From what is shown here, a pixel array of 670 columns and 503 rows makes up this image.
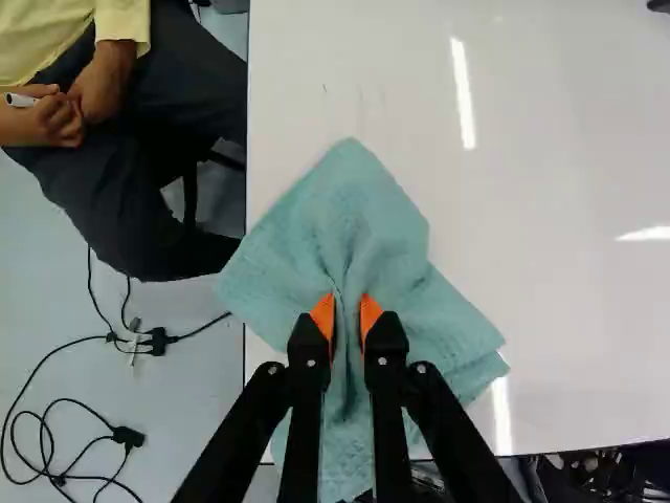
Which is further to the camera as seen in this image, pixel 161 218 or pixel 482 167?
pixel 161 218

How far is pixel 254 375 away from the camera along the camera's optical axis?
0.12 meters

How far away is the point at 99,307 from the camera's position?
105.0cm

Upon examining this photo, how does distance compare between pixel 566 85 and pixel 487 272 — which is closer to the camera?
pixel 487 272

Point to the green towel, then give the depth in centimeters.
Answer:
[387,235], 19.9 centimeters

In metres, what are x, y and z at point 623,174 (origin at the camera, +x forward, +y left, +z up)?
(0.219, -0.252, 0.078)

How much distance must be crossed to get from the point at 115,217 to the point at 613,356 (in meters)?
0.70

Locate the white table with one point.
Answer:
(565,136)

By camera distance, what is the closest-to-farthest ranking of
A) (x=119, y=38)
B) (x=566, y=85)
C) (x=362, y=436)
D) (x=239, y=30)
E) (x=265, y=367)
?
1. (x=265, y=367)
2. (x=362, y=436)
3. (x=566, y=85)
4. (x=119, y=38)
5. (x=239, y=30)

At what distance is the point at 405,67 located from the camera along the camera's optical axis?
0.25m

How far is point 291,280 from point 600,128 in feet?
1.04

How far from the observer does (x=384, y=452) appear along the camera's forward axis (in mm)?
88

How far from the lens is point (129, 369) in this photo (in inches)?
39.55

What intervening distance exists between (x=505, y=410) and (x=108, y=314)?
1413mm

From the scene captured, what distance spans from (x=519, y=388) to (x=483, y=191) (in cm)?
16.6

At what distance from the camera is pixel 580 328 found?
7.86 inches

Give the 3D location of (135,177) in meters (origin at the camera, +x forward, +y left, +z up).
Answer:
(0.486, 0.409, 0.162)

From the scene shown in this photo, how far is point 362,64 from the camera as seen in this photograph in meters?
0.26

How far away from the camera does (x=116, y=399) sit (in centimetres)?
99.1
